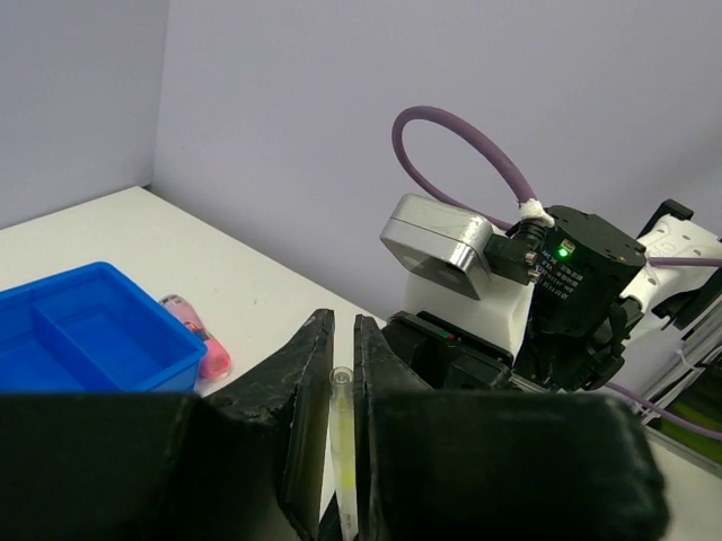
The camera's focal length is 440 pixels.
point (358,158) depth value - 728 mm
point (675,35) depth value - 517 mm
point (438,170) depth value - 692 mm
